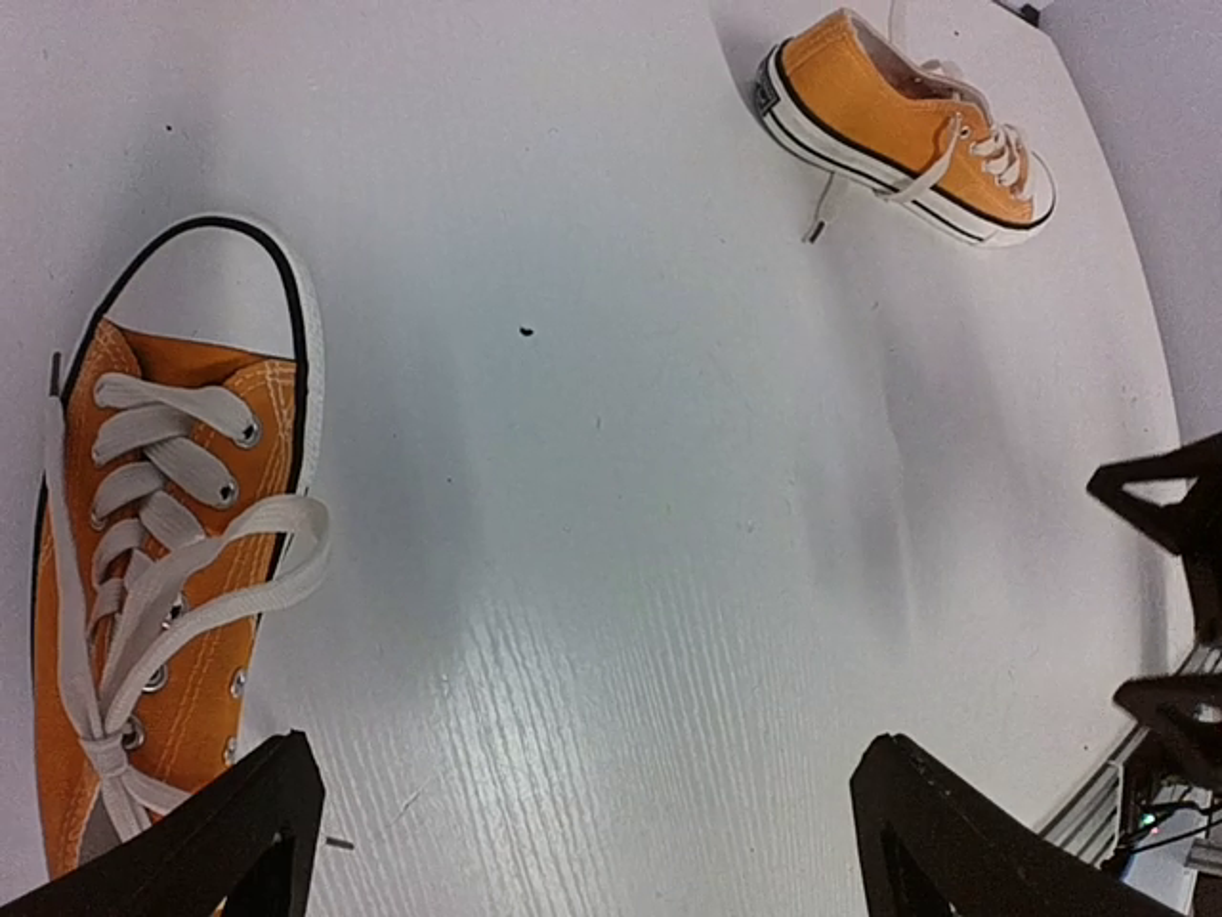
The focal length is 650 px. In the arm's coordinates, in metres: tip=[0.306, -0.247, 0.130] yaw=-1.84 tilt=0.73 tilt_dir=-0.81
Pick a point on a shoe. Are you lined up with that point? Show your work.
Shoe: pixel (184, 409)
Going straight down, the gripper lands at: (439, 655)
Offset right in the image ~ -0.080 m
Offset up in the image ~ 0.068 m
Image right, in the arm's axes = (cos(yaw), sin(yaw)) = (cos(-1.84), sin(-1.84)) = (-0.266, -0.964)
Image up, in the arm's axes = (-sin(yaw), cos(yaw)) = (0.964, -0.266)
Move = offset right * image right + offset up * image up = -0.080 * (-0.266, -0.964) + 0.068 * (0.964, -0.266) = (0.087, 0.059) m
New position = tip + move = (0.306, -0.247) + (0.087, 0.059) = (0.393, -0.188) m
Distance to move = sqrt(0.087**2 + 0.059**2) = 0.105 m
Lined up (within 0.02 m)? 0.105 >= 0.02, so no
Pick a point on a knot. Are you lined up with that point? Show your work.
Knot: pixel (104, 753)
Going straight down, the gripper lands at: (439, 655)
Offset right in the image ~ -0.092 m
Offset up in the image ~ -0.013 m
Image right, in the arm's axes = (cos(yaw), sin(yaw)) = (cos(-1.84), sin(-1.84)) = (-0.266, -0.964)
Image up, in the arm's axes = (-sin(yaw), cos(yaw)) = (0.964, -0.266)
Move = offset right * image right + offset up * image up = -0.092 * (-0.266, -0.964) + (-0.013) * (0.964, -0.266) = (0.012, 0.092) m
New position = tip + move = (0.306, -0.247) + (0.012, 0.092) = (0.318, -0.155) m
Distance to move = sqrt(0.012**2 + 0.092**2) = 0.093 m
Lined up (within 0.02 m)? 0.093 >= 0.02, so no
